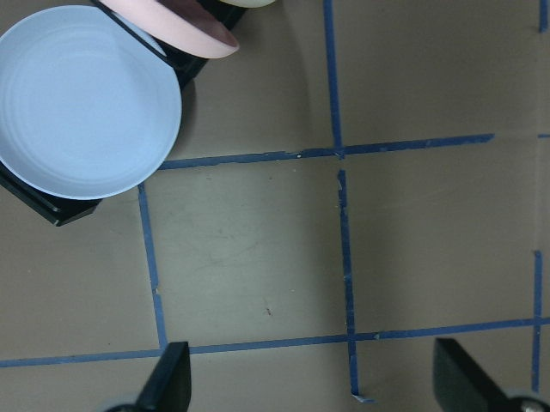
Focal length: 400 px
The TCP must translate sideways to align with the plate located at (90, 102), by 22.4 centimeters to the left.
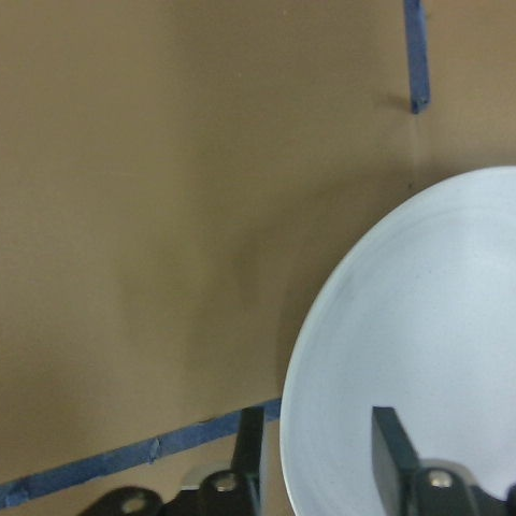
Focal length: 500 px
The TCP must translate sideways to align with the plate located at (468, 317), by 8.1 centimeters to the right.
